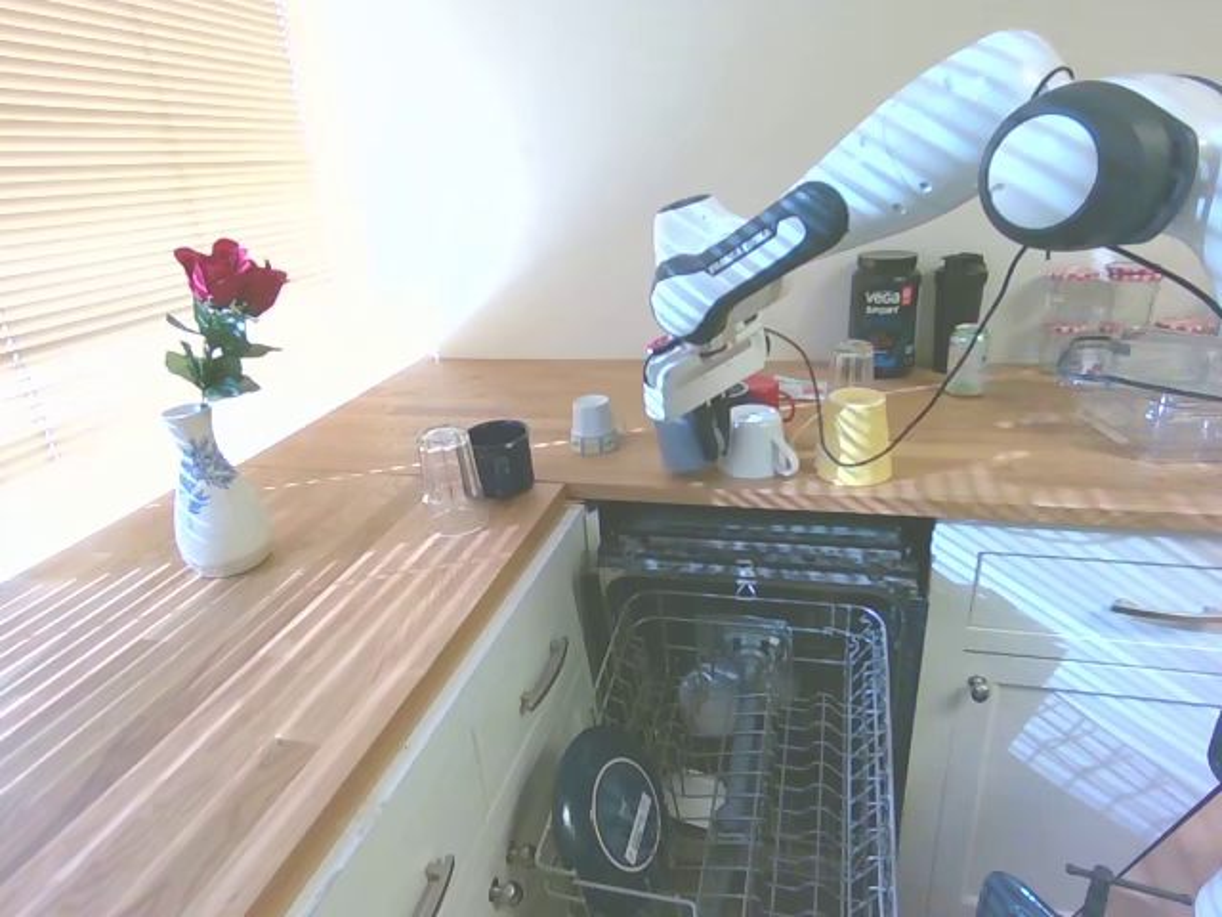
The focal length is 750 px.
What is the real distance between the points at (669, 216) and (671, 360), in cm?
17.2
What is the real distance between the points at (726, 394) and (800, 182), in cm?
38.9
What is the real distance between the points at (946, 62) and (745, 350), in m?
0.469
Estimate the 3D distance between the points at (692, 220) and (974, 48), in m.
0.356
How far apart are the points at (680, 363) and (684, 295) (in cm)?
17.2
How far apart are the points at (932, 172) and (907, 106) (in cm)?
5.6
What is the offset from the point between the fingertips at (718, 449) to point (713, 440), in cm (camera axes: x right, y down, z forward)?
-1.1, -1.3, -2.1
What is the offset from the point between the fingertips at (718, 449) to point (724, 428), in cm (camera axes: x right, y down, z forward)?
0.4, -2.9, -2.4
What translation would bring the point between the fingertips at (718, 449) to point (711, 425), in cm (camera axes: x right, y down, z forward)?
-1.6, -3.3, -4.3
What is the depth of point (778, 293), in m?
0.850
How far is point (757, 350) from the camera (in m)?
1.026
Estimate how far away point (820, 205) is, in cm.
65.1
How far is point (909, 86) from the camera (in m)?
0.603
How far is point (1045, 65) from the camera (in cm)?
53.8
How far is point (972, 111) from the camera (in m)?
0.555
